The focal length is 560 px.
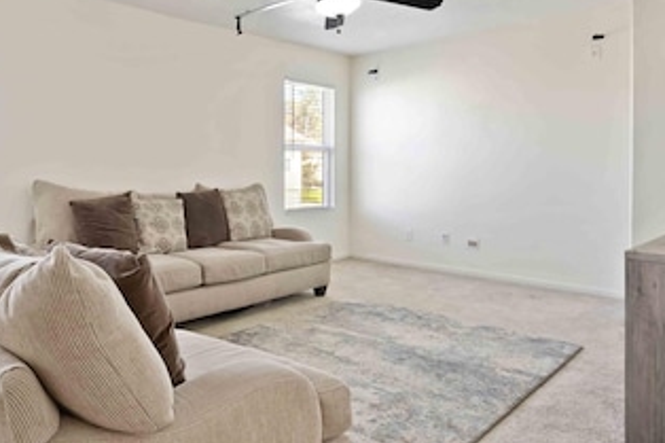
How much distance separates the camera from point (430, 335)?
3927mm

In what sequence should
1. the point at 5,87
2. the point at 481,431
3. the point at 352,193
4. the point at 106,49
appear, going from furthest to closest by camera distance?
the point at 352,193 → the point at 106,49 → the point at 5,87 → the point at 481,431

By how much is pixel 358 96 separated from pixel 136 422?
6.09 metres

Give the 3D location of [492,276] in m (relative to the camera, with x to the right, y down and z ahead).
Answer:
(1.48, 0.52, 6.06)

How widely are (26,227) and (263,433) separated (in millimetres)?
3120

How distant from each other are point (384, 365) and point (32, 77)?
3.11 meters

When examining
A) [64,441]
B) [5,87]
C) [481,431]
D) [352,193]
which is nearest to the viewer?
[64,441]

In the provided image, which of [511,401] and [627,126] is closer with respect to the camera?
[511,401]

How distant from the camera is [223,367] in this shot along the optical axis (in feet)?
5.20

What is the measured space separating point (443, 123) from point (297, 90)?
5.23 ft

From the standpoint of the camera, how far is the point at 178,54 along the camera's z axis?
483 centimetres

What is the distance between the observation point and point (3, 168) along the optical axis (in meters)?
3.55

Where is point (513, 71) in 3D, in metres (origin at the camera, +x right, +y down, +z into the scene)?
(1.65, -1.47, 5.80)

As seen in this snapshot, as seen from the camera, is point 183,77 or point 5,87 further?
point 183,77

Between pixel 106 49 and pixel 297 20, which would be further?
pixel 297 20

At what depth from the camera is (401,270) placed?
6337 millimetres

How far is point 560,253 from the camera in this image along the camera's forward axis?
567 cm

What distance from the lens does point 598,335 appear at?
4.21 m

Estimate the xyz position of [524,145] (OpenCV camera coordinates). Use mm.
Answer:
(1726, -754, 5805)

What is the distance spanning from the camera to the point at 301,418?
1.59 metres

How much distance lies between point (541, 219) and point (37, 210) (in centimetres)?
449

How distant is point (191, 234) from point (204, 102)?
1.42 m

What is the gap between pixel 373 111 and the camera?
22.3 ft
